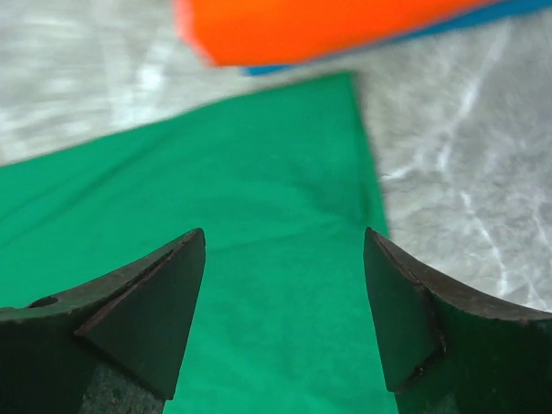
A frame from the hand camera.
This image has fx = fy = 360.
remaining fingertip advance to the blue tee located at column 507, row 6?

The fingertips would come level with the blue tee located at column 507, row 6 after a forward move of 5 inches.

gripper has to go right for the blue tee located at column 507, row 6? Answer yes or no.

yes

